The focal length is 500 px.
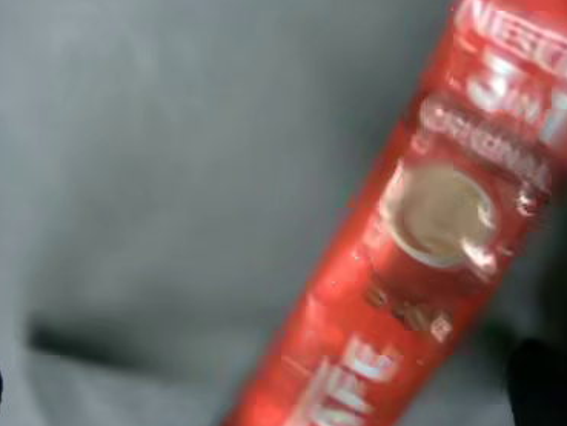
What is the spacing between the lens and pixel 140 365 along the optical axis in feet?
0.350

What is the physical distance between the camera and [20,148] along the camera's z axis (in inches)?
3.88

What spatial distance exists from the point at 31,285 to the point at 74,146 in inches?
1.26

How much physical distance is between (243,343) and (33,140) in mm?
60

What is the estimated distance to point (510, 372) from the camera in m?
0.097

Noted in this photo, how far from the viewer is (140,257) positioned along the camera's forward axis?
4.01 inches

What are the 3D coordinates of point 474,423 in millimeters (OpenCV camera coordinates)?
(36, 40, 97)

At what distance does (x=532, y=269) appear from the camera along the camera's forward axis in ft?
0.294

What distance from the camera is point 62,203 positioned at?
0.329ft

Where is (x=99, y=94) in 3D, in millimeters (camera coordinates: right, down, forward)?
(-37, -23, 96)

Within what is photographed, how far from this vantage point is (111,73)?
0.095m

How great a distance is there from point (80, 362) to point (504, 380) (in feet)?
0.282

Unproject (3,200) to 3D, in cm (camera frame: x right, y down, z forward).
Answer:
(-5.8, -0.3, 10.1)

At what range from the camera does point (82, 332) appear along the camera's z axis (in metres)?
0.106

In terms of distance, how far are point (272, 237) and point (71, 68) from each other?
5.2 centimetres

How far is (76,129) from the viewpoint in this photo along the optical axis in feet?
0.319

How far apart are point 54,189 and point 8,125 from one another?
0.052 feet
